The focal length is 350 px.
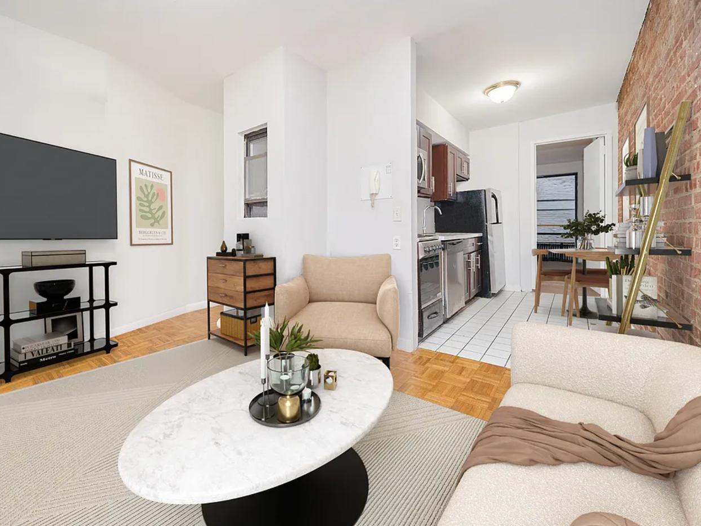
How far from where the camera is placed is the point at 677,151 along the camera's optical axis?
1627 millimetres

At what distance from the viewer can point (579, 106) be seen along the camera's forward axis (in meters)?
5.00

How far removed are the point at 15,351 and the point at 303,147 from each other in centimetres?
277

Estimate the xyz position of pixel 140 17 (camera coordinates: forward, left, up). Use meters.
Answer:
(2.54, 1.63, 1.90)

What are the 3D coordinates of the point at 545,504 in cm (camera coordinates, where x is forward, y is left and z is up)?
(80, -42, -53)

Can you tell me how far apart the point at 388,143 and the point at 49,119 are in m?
2.84

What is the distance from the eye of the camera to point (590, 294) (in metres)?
5.54

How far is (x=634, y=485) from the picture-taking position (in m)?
0.88

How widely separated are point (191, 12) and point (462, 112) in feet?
12.3

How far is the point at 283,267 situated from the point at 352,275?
67cm

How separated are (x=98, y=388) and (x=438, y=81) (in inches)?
169

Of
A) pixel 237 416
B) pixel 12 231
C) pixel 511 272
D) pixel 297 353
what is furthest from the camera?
pixel 511 272

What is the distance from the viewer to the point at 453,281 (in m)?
4.06

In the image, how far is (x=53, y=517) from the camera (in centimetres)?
113

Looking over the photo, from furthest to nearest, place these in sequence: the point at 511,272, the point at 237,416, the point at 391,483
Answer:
the point at 511,272, the point at 391,483, the point at 237,416

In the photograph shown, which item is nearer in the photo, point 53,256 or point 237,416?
point 237,416

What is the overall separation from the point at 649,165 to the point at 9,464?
3.20 metres

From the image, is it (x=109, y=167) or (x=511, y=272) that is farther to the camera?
(x=511, y=272)

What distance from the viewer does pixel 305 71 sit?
126 inches

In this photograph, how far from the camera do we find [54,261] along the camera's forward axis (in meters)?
2.44

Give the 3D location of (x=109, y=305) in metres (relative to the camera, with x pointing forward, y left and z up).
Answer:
(2.79, 2.07, -0.36)

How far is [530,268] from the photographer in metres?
5.59
